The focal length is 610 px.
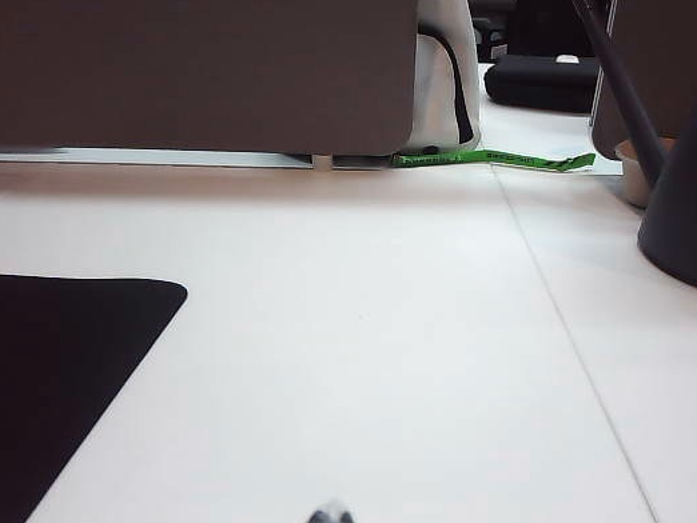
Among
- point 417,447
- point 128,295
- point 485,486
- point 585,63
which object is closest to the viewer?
point 485,486

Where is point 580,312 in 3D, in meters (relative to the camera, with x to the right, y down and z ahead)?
(0.167, 0.037, 0.429)

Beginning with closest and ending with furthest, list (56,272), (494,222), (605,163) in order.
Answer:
(56,272), (494,222), (605,163)

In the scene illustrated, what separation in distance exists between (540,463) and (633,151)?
1.375ft

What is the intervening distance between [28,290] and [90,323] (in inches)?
2.91

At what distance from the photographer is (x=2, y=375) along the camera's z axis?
0.370 m

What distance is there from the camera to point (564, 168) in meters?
0.703

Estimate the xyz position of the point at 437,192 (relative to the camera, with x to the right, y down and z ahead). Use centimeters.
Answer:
(9.4, -7.3, 63.8)

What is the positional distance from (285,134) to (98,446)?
0.432 metres

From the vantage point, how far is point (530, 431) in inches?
12.74

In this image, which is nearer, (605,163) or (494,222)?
(494,222)

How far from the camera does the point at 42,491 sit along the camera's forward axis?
29.3 cm

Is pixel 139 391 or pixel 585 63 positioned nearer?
pixel 139 391

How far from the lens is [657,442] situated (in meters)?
0.314

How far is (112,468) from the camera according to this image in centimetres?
30.7

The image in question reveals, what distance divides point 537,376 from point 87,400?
26.2cm

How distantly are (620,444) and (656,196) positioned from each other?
269 millimetres

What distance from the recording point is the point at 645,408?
338 millimetres

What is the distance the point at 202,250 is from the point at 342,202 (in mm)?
158

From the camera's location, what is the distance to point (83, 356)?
1.266 feet

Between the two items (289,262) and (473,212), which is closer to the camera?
(289,262)

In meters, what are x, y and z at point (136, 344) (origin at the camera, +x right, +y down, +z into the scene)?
(-0.134, 0.053, 0.397)

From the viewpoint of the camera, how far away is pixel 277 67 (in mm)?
644
